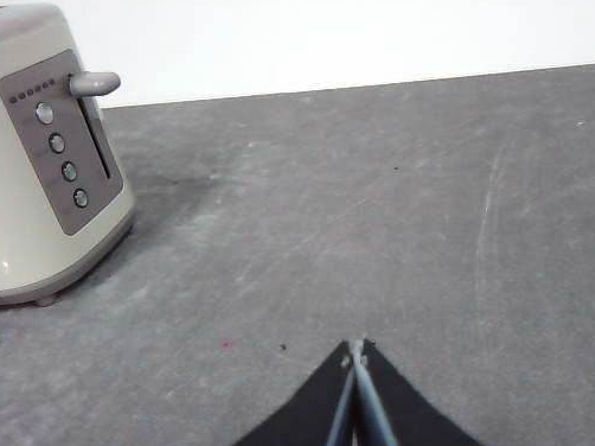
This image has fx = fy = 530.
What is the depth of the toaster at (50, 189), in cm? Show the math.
Real span ≈ 20.4 cm
Endpoints: (50, 5), (50, 301)
Span in the image = 301 - 5 = 296 px
Depth = focal length * real span / span in the image = 530 * 20.4 / 296 = 36.5 cm
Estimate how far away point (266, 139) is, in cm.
61.8
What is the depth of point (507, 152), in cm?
51.0
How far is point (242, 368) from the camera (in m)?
0.306
